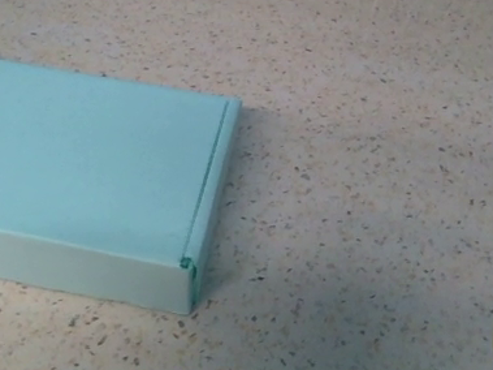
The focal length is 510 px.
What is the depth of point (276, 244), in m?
0.259
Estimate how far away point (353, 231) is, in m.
0.268
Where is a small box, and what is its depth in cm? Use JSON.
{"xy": [44, 177], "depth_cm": 22.8}
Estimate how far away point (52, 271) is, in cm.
22.3
